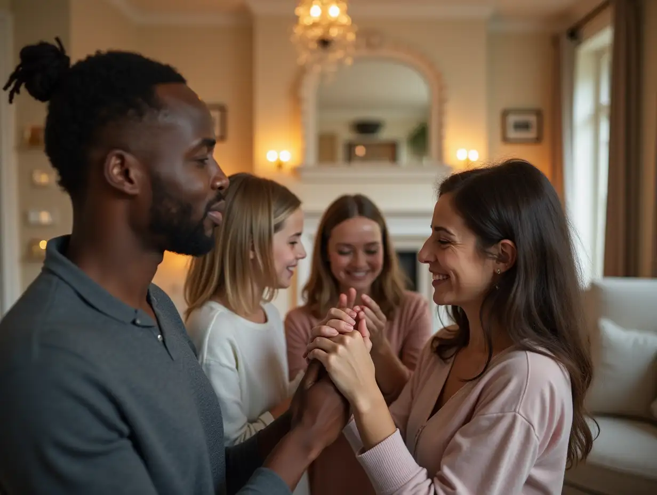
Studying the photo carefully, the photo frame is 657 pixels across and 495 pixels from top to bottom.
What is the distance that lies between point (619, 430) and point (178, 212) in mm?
2313

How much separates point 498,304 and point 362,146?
413 centimetres

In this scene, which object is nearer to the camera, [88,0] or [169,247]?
[169,247]

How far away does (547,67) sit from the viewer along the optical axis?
518 centimetres

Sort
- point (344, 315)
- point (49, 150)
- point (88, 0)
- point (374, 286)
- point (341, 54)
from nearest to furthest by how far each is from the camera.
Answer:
point (49, 150)
point (344, 315)
point (374, 286)
point (88, 0)
point (341, 54)

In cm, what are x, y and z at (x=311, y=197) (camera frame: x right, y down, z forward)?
(-16, -47, 497)

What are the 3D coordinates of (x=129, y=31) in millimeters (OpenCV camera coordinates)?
(-1877, -2037, 5000)

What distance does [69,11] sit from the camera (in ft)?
13.1

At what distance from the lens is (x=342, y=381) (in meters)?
1.00

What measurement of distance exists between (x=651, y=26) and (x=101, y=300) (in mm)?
4311

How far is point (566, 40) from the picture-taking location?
15.8ft

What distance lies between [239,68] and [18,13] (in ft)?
6.25

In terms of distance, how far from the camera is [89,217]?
71 cm

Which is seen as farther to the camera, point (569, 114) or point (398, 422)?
point (569, 114)

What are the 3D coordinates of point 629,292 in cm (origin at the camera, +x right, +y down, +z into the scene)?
(158, 23, 278)

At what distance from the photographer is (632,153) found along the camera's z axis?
150 inches

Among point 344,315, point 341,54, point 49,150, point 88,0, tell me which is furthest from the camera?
point 341,54

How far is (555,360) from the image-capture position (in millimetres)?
1019

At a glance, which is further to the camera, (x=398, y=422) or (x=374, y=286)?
(x=374, y=286)

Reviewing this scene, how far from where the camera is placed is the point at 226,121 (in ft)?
17.1

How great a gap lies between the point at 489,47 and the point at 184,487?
210 inches

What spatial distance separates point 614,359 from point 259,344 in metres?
1.87

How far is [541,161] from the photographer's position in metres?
5.22
